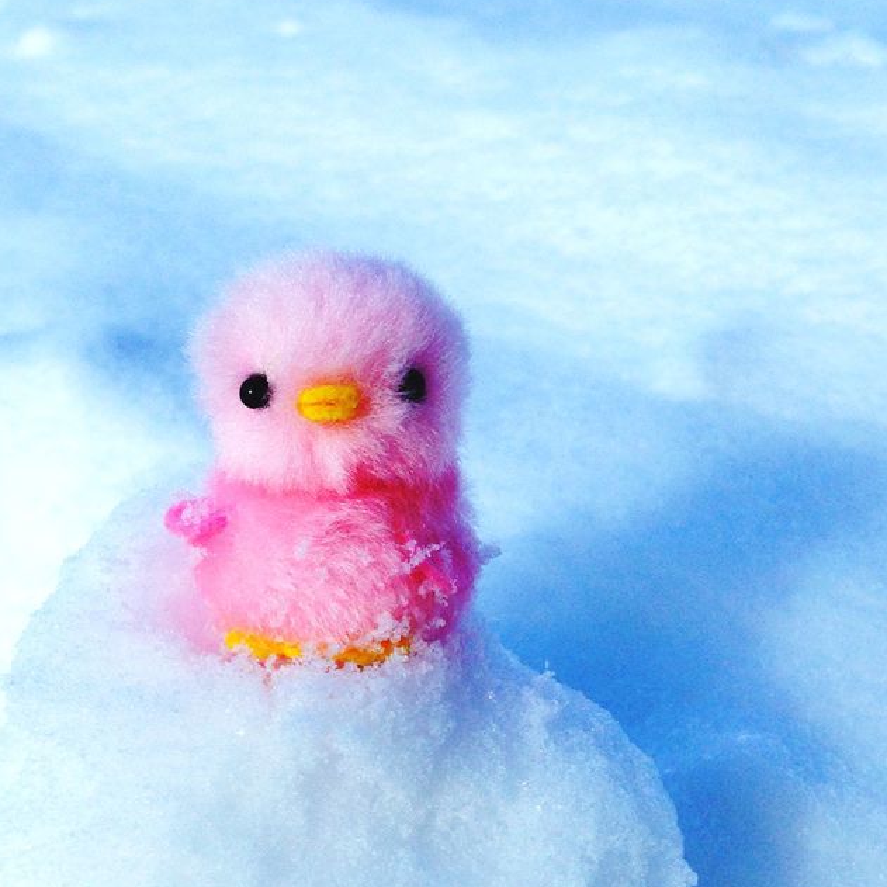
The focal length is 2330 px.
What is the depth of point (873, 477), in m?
0.597
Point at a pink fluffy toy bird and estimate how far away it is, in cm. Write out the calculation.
Pixel: (332, 465)
Endpoints: (328, 659), (332, 253)
Apparent span = sqrt((332 - 328)^2 + (659 - 253)^2) = 406 px
Real span: about 6.7 cm
Distance from the camera = focal length * real span / apparent span = 2330 * 6.7 / 406 = 38.5 cm
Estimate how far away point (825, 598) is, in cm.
54.4
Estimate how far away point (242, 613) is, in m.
0.386
